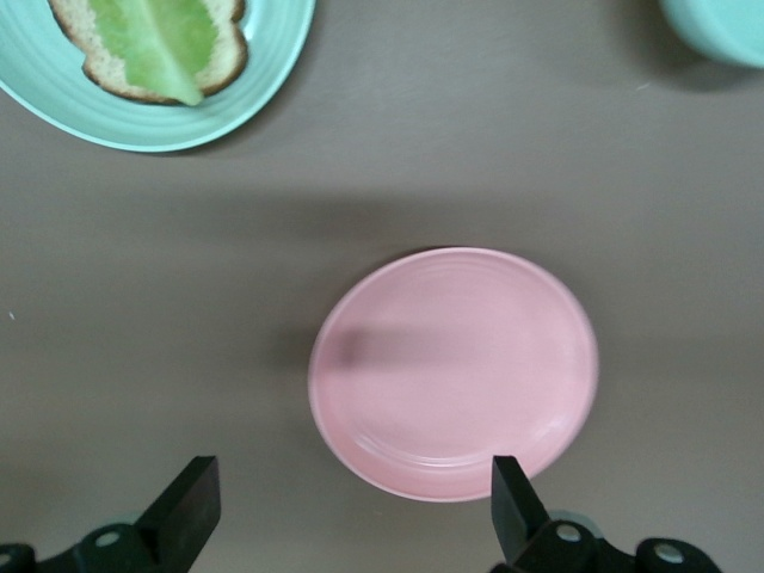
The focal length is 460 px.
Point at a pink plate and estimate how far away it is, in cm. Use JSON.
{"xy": [455, 358], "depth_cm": 34.2}
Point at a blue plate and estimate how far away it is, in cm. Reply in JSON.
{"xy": [41, 65], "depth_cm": 25.7}
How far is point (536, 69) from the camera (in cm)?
28.3
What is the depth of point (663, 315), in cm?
34.0
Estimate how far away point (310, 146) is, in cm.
29.2
